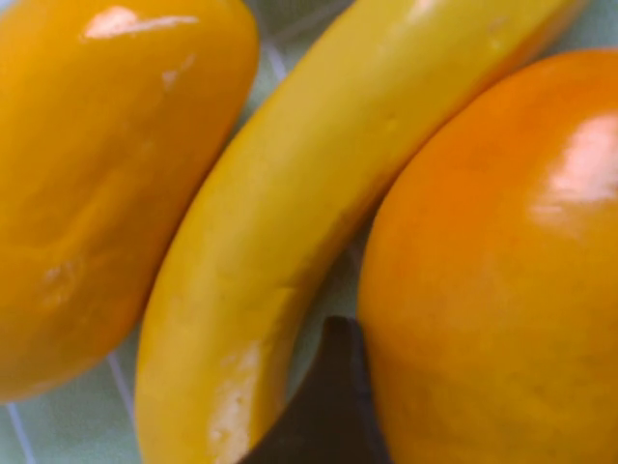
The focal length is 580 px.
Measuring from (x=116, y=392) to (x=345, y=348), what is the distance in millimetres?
104

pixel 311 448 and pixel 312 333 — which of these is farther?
pixel 312 333

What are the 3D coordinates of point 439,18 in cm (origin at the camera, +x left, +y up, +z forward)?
(-2.6, 4.2, 11.3)

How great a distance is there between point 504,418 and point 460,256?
0.027 meters

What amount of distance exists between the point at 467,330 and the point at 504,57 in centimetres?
5.5

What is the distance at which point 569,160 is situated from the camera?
95mm

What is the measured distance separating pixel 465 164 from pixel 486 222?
1.2cm

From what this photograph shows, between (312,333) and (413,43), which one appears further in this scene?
(312,333)

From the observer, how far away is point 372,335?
4.39 inches

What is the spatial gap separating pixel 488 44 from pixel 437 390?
0.066 m

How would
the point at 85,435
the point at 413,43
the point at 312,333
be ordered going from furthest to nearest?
the point at 85,435, the point at 312,333, the point at 413,43

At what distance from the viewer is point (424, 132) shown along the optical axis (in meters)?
0.120

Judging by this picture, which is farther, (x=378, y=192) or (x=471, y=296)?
(x=378, y=192)

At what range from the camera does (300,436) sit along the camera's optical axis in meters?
0.065

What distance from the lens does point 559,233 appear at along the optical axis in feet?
0.305

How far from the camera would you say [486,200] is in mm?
99

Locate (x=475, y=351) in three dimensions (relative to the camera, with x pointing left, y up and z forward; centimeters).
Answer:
(-2.8, -1.8, 9.7)

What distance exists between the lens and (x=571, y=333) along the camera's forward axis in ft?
0.301

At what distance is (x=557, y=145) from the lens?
96 mm

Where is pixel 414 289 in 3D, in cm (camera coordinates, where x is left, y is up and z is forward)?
(-1.9, -0.9, 10.4)

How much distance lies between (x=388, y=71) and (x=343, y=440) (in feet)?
0.250

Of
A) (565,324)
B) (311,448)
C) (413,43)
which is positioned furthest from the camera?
(413,43)

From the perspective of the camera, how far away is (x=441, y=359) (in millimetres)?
99
